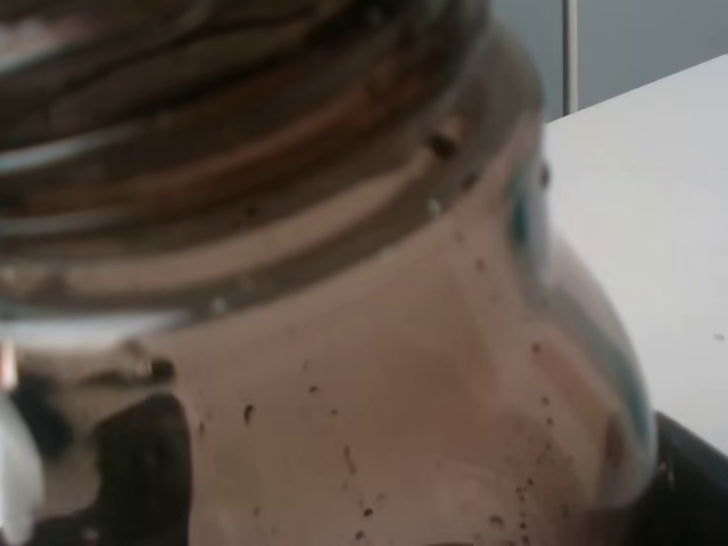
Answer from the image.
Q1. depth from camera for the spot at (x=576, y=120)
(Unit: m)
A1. The spot at (x=576, y=120) has a depth from the camera of 0.393 m.

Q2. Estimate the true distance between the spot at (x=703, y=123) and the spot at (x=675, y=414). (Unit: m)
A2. The actual distance between the spot at (x=703, y=123) and the spot at (x=675, y=414) is close to 0.194 m.

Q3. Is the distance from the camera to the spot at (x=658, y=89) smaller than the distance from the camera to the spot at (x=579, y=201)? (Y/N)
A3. N

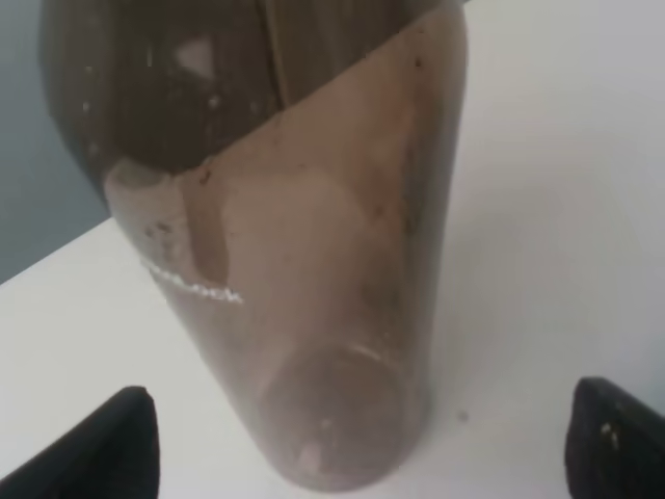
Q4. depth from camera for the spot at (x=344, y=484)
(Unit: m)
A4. The spot at (x=344, y=484) has a depth from the camera of 0.212 m.

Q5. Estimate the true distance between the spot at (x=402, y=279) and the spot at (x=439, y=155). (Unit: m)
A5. The actual distance between the spot at (x=402, y=279) and the spot at (x=439, y=155) is close to 0.074 m.

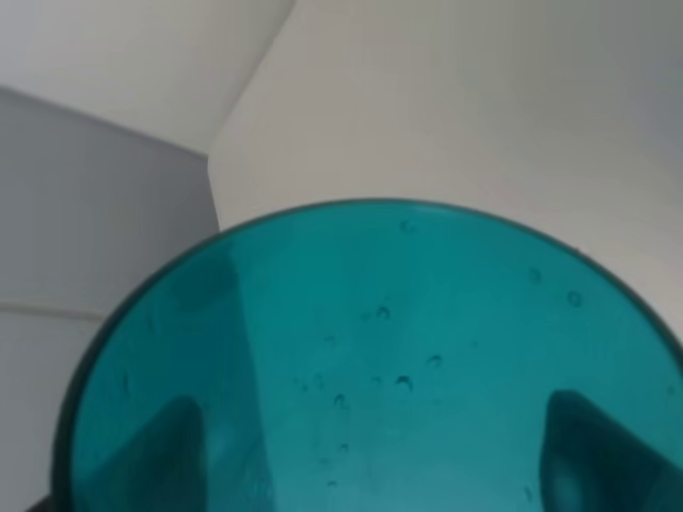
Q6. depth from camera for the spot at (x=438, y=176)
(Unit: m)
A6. The spot at (x=438, y=176) has a depth from the camera of 0.375 m.

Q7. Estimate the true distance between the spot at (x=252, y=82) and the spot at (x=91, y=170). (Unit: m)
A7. The actual distance between the spot at (x=252, y=82) and the spot at (x=91, y=170) is close to 0.162 m.

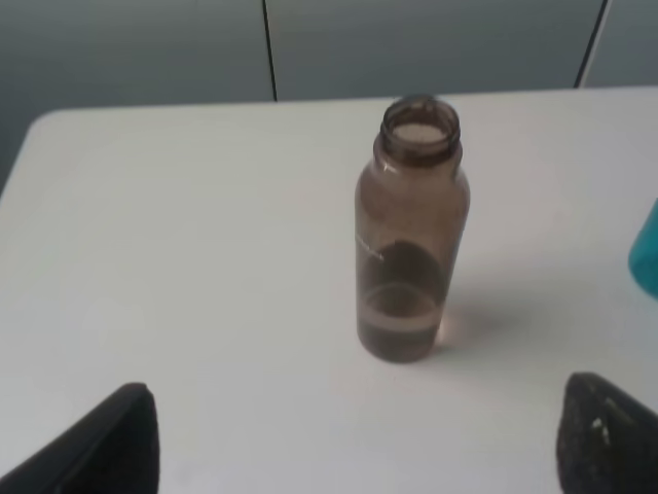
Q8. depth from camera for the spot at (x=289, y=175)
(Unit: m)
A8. The spot at (x=289, y=175) has a depth from the camera of 0.585 m.

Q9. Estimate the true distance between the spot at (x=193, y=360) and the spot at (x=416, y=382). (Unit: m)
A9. The actual distance between the spot at (x=193, y=360) and the spot at (x=416, y=382) is close to 0.163 m.

